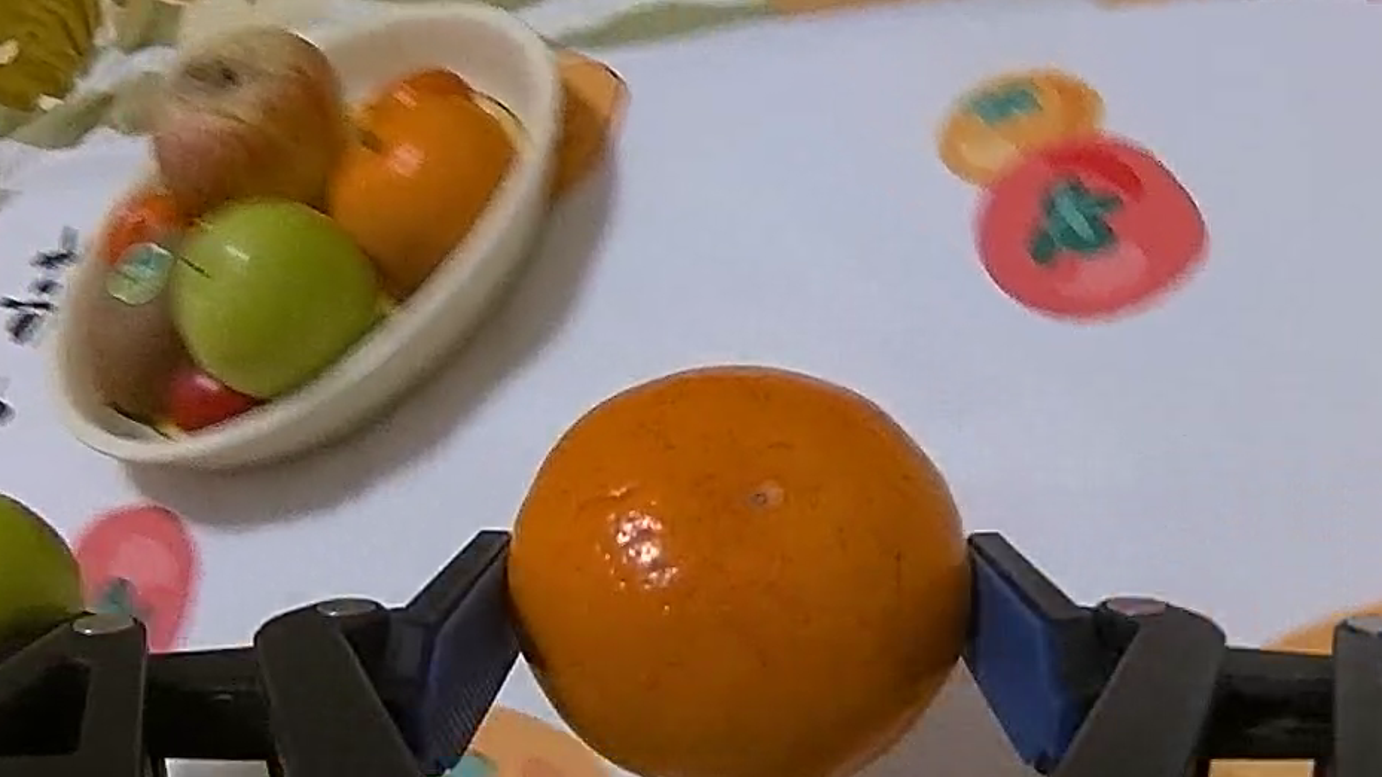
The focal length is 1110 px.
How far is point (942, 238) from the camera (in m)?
0.281
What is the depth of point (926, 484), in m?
0.126
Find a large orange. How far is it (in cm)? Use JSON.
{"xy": [741, 560], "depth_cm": 11.3}
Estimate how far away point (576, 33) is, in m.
0.751
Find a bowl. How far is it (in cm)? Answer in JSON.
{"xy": [476, 43], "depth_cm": 37.0}
